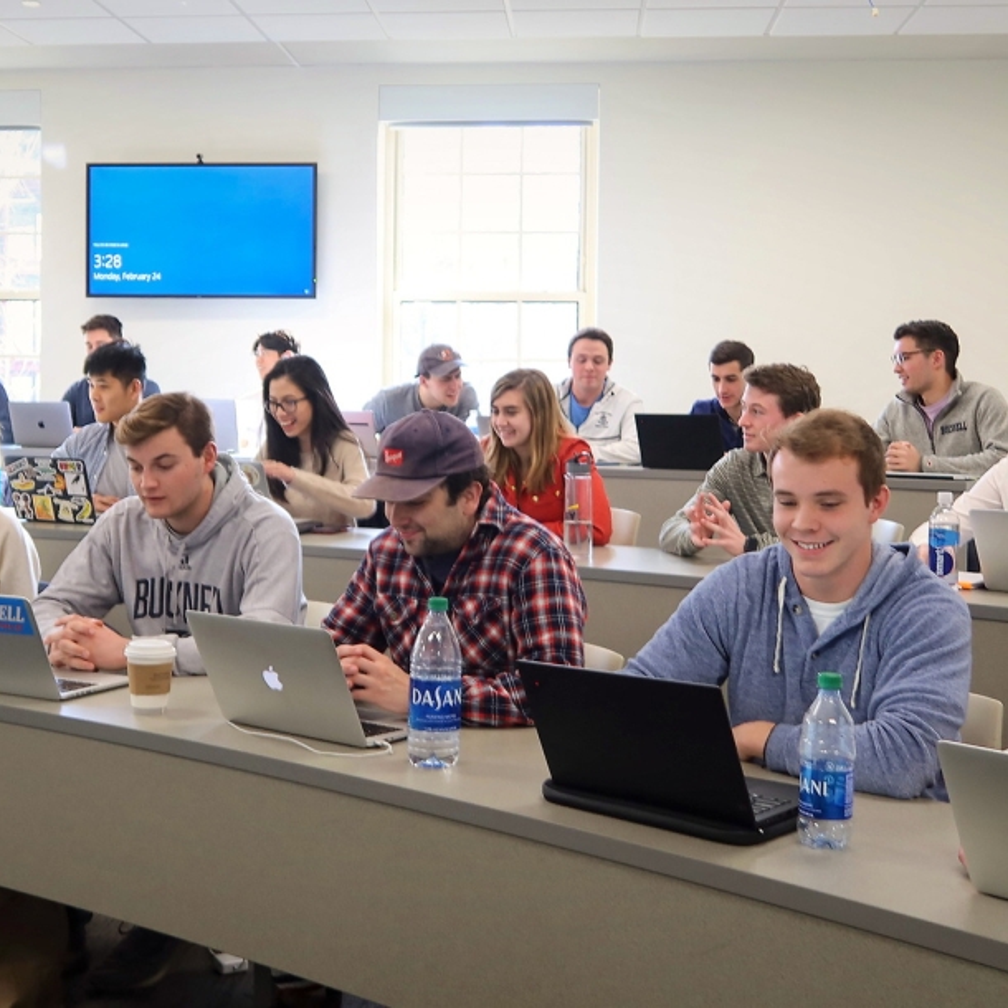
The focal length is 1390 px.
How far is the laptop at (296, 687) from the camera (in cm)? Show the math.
Edge pixels: (188, 614), (404, 738)
Physical size ≈ 37.0 cm
Size in pixels = sqrt((404 - 188)^2 + (738 - 614)^2) = 249 px
Depth = focal length * physical size / size in pixels = 1390 * 37.0 / 249 = 206.5 cm
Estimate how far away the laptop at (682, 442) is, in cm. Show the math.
Edge pixels: (638, 444), (729, 446)
Physical size ≈ 36.4 cm
Size in pixels = sqrt((729 - 638)^2 + (446 - 444)^2) = 91 px
Depth = focal length * physical size / size in pixels = 1390 * 36.4 / 91 = 556.0 cm
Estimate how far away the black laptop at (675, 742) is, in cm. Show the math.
Edge pixels: (542, 750), (797, 786)
Physical size ≈ 30.4 cm
Size in pixels = sqrt((797 - 542)^2 + (786 - 750)^2) = 258 px
Depth = focal length * physical size / size in pixels = 1390 * 30.4 / 258 = 163.8 cm
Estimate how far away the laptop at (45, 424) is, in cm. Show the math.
Edge pixels: (12, 426), (74, 426)
Physical size ≈ 29.6 cm
Size in pixels = 74 - 12 = 62 px
Depth = focal length * physical size / size in pixels = 1390 * 29.6 / 62 = 663.6 cm
